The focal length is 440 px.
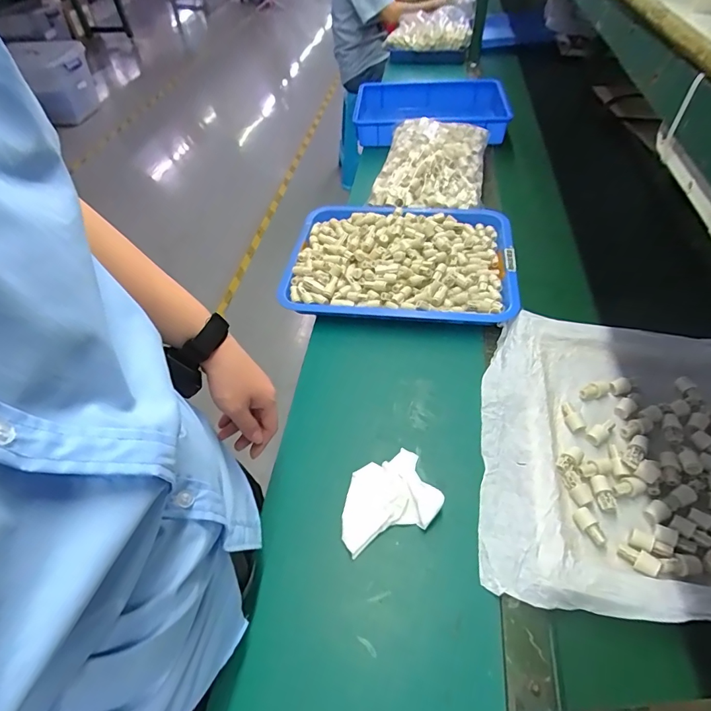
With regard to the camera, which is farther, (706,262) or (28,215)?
(706,262)

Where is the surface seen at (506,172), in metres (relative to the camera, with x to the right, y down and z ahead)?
(0.404, -0.490, 1.164)

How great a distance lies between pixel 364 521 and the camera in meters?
0.553

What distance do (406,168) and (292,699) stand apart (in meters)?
0.982

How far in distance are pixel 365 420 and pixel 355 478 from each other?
95 mm

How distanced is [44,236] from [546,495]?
22.70 inches

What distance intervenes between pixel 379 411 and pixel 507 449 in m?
0.191

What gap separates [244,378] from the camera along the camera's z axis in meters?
0.474

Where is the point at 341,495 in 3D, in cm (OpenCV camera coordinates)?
(-1.9, 18.8, 58.7)

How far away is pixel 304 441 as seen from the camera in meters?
0.641

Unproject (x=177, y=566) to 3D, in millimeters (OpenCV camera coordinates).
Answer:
(-118, 140, 290)

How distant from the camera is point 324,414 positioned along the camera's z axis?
0.668 m

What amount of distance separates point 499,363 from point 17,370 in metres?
0.636

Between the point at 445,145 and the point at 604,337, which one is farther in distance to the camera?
the point at 445,145

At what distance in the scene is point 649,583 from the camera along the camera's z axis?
488mm

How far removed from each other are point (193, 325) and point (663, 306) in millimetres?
1505

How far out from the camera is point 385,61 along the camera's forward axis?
6.597 ft

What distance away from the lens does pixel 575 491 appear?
565 mm

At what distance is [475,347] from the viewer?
0.747 metres

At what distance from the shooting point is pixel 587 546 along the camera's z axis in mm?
536

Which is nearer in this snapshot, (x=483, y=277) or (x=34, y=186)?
(x=34, y=186)

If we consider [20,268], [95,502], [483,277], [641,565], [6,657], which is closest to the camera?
[6,657]

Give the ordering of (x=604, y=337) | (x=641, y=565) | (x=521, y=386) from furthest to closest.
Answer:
(x=604, y=337)
(x=521, y=386)
(x=641, y=565)
